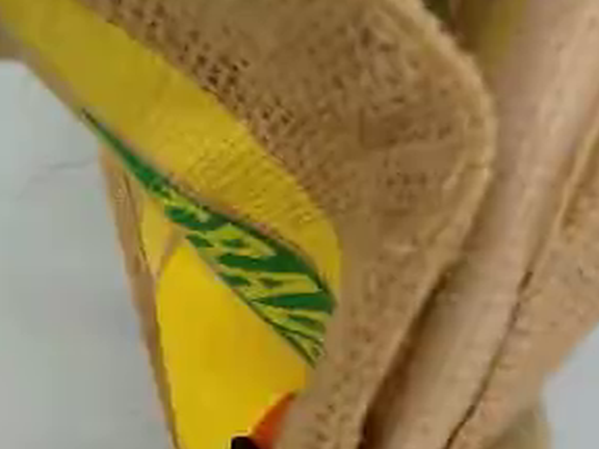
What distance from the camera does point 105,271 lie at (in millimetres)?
373

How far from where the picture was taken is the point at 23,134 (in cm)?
37.5

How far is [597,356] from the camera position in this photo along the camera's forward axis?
1.278 ft

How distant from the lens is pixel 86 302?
0.372 metres

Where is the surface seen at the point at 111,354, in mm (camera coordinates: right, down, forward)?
(-145, 99, 370)

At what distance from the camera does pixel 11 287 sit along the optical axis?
14.55 inches

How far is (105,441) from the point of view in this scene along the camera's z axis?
1.203 ft

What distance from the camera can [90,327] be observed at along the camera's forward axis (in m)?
0.371

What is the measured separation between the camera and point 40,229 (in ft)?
1.223

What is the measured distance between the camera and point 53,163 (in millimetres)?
375
